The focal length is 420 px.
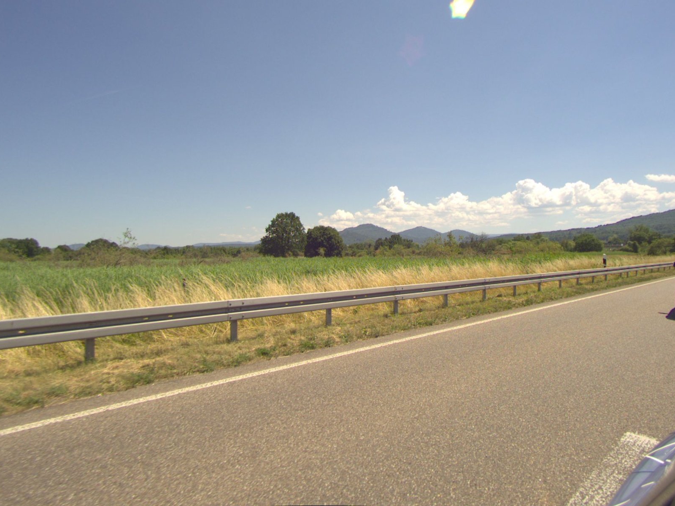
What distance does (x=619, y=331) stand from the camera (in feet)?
25.6

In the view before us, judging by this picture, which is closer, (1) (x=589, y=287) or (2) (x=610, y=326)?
(2) (x=610, y=326)

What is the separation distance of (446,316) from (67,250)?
39.5 metres

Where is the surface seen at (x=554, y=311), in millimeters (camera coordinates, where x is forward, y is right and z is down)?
(10157, 5153, 1346)

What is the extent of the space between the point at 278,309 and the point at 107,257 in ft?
123

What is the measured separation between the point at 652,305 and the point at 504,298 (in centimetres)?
373

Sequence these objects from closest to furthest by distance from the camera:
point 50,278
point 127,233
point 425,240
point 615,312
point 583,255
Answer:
point 615,312
point 50,278
point 583,255
point 127,233
point 425,240

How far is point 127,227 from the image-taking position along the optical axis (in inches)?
1482

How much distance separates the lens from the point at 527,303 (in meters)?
11.7

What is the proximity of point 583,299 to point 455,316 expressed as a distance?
5884 mm

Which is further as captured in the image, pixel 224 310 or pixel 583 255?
pixel 583 255

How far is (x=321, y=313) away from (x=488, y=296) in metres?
5.14

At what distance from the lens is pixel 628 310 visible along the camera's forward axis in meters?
10.5

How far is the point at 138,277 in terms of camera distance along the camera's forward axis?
2302 centimetres

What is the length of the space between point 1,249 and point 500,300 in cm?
3664

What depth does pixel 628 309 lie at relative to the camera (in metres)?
10.6

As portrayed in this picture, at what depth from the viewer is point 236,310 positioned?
6.33m

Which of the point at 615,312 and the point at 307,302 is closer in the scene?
the point at 307,302

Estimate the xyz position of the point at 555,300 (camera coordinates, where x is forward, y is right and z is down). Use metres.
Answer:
(12.57, 6.41, 1.33)

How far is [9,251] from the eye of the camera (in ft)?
107

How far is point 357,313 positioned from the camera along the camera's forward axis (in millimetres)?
8840

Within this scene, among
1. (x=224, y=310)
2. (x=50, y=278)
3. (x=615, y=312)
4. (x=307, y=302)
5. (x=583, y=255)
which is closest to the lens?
(x=224, y=310)

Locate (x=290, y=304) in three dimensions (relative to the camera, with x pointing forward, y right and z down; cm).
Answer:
(704, -80, 83)
